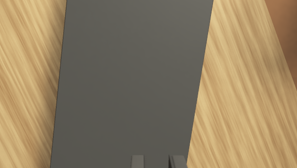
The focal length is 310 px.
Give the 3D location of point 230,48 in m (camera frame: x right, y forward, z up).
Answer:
(0.075, 0.282, 0.032)

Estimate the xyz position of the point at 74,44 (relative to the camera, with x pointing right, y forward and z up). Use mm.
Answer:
(-60, 253, 32)

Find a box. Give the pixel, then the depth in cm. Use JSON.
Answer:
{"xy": [126, 83], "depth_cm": 25.8}

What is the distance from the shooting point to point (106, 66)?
25.6 centimetres

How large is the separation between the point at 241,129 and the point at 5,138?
221 millimetres

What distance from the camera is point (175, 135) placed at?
0.869 ft

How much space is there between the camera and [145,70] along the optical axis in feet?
0.844

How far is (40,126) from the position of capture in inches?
11.27

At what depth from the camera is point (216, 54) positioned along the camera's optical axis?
28.3 cm

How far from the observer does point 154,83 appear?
0.849 ft

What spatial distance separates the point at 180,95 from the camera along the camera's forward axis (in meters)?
0.261

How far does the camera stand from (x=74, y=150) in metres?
0.264
